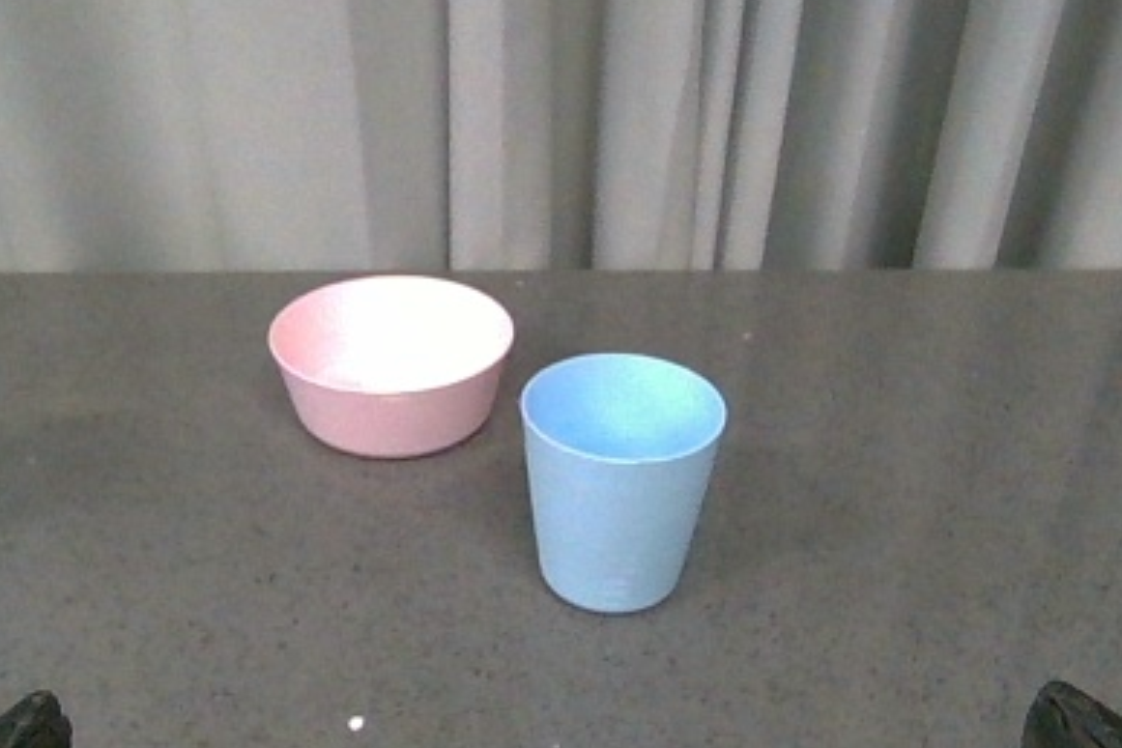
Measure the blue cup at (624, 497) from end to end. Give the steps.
Actual span ≈ 10.3 cm
Opposite edges: (624, 355), (624, 610)
Apparent span = 610 - 355 = 255 px
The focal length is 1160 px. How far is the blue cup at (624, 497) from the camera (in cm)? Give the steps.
Depth = focal length * actual span / apparent span = 1160 * 10.3 / 255 = 46.9 cm
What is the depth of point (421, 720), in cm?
41.8
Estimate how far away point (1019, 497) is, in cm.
53.2
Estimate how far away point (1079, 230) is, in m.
0.723
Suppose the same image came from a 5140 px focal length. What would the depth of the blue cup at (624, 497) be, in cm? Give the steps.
Depth = focal length * actual span / apparent span = 5140 * 10.3 / 255 = 207.6 cm
